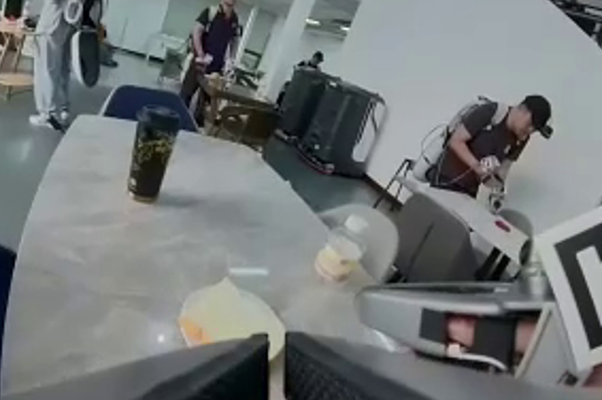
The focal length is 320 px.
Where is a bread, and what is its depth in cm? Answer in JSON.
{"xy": [224, 313], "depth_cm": 44.0}
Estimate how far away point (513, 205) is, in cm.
235.2
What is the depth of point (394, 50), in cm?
348.6
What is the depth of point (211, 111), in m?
2.667
